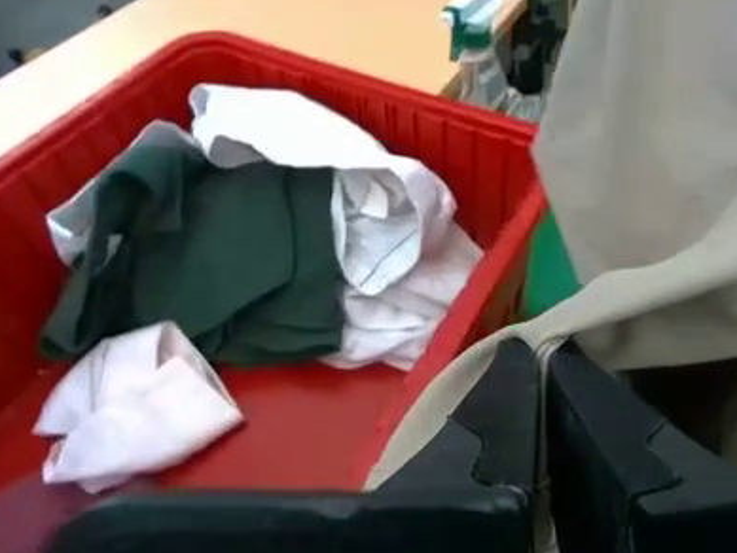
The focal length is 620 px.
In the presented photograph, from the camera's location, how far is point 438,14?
1088mm

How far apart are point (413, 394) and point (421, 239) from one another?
0.22 m

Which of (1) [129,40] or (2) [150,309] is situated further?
(1) [129,40]

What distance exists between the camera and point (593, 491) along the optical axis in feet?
0.23

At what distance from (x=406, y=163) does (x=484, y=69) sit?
157mm

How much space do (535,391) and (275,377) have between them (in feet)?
1.88

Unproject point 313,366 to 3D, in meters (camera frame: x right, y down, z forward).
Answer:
(-0.053, 0.091, 0.638)

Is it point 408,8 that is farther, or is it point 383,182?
point 408,8

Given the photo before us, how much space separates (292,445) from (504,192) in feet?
1.03

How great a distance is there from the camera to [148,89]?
64.4 cm

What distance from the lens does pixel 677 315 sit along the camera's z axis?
0.11m

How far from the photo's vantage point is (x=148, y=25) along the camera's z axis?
1.18 metres

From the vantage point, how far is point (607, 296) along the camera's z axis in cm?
10.6

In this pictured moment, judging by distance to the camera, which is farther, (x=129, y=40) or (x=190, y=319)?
(x=129, y=40)

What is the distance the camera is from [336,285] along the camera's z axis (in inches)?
24.33

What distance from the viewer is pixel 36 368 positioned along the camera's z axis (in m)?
0.65

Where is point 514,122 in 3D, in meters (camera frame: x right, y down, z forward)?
(0.135, -0.143, 0.552)

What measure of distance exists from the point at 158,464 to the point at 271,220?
0.24 meters

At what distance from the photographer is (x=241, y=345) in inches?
24.70

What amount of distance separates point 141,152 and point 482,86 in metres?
0.34

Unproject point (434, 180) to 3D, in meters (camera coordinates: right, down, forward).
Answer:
(0.065, -0.092, 0.584)
